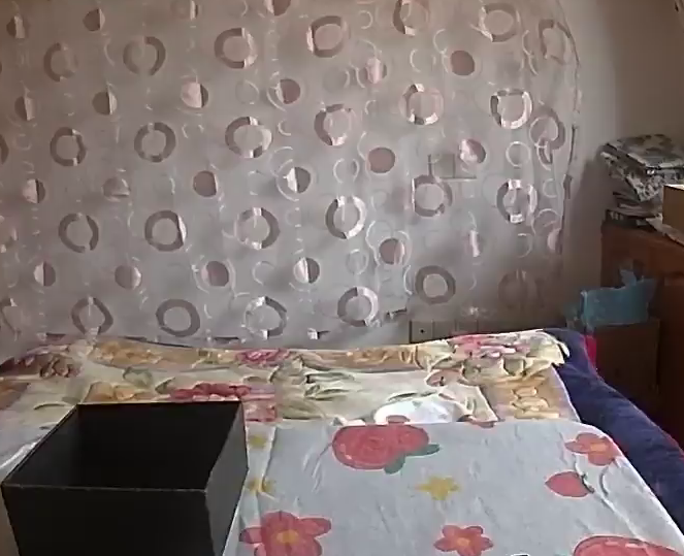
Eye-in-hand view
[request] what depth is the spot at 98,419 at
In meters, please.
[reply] ~0.43 m
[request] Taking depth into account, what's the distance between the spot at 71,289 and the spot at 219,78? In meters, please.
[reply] ~0.95 m
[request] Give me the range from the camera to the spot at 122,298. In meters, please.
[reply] ~2.25 m
